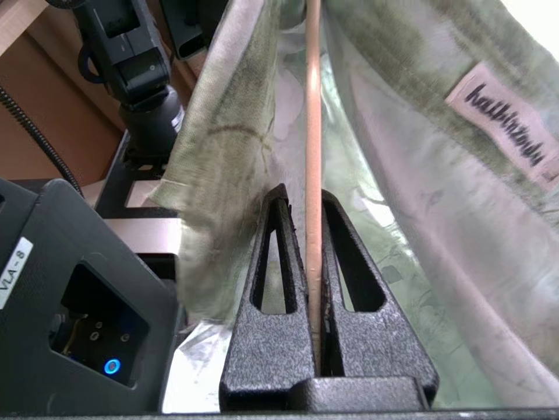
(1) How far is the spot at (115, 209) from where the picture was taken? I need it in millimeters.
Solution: 542 mm or so.
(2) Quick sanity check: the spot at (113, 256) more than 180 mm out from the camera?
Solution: Yes
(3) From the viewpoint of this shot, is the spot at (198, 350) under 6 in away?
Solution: No
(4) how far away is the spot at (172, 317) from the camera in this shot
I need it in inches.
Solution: It's roughly 16.8 in from the lens.
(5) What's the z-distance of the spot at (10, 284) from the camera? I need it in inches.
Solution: 8.3 in.
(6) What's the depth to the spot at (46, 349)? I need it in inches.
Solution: 9.3 in from the camera.
